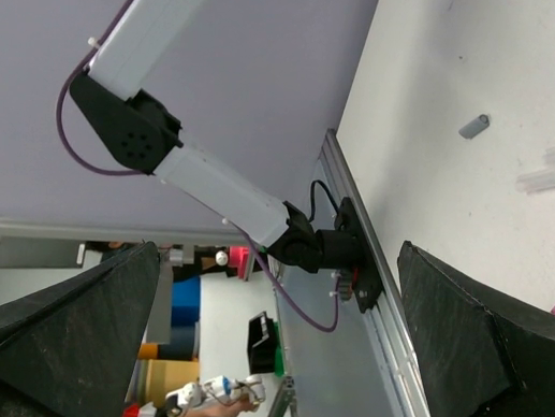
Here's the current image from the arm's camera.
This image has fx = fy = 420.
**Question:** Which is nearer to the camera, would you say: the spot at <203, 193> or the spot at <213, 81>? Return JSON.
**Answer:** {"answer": "spot at <203, 193>"}

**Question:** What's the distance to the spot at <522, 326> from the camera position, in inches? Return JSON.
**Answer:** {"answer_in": 3.0}

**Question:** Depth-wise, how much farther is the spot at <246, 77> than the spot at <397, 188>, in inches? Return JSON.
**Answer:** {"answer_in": 8.2}

